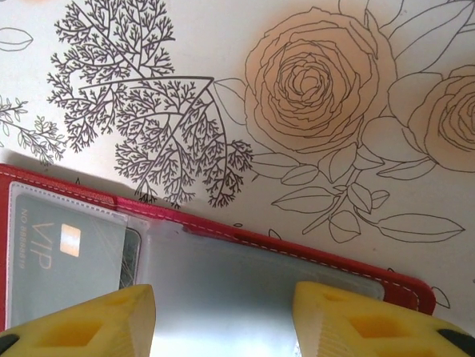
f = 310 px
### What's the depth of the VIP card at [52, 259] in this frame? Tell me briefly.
The range from the camera to the VIP card at [52, 259] is 120 millimetres.

